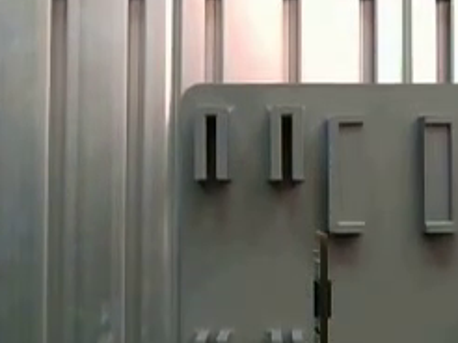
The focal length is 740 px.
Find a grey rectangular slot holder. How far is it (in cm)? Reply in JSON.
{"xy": [438, 142], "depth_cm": 36.4}
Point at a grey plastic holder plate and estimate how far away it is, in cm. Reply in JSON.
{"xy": [393, 166], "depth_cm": 37.2}
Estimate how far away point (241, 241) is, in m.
0.370
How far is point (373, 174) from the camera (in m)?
0.371
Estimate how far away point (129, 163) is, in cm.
37.5
